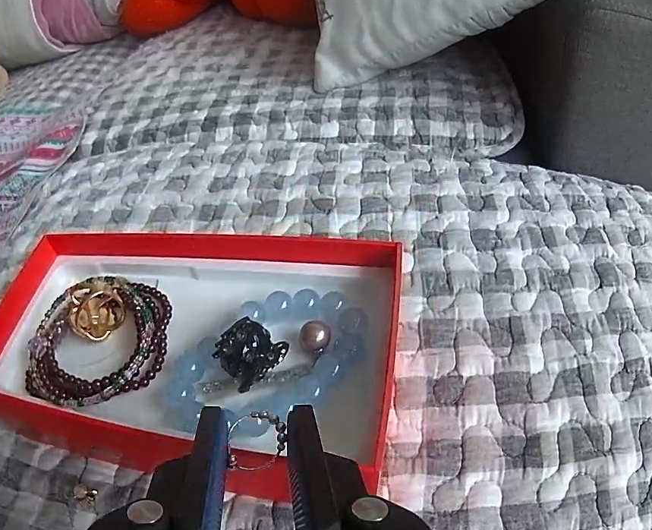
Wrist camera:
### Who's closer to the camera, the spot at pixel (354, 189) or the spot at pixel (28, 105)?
the spot at pixel (354, 189)

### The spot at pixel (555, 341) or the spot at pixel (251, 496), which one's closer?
the spot at pixel (251, 496)

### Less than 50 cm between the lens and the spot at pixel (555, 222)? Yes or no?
yes

